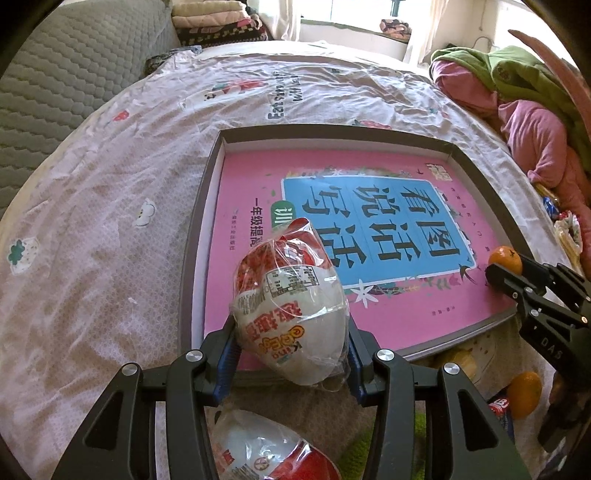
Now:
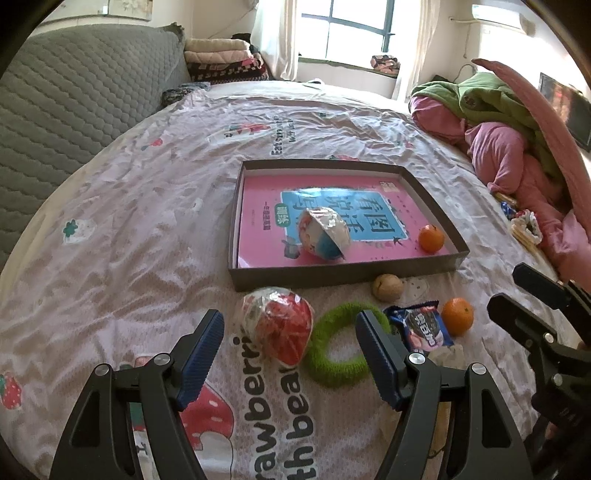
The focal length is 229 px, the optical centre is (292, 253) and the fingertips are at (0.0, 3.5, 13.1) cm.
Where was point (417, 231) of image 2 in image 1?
[485, 252]
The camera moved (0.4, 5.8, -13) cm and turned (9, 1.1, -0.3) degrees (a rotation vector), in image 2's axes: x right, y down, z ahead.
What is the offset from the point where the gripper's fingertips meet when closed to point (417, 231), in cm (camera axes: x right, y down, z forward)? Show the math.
Match in image 1: (485, 252)
Lens distortion: too large to triangulate
Depth by eye ≈ 30.0 cm
Right of the camera ≈ 18.5 cm
Down from the camera ≈ -3.2 cm
Offset = (right, down, depth) − fingertips = (18.5, -3.2, 30.0) − (0.0, 3.5, 13.1) = (18.5, -6.7, 16.9) cm
Between the fingers? no
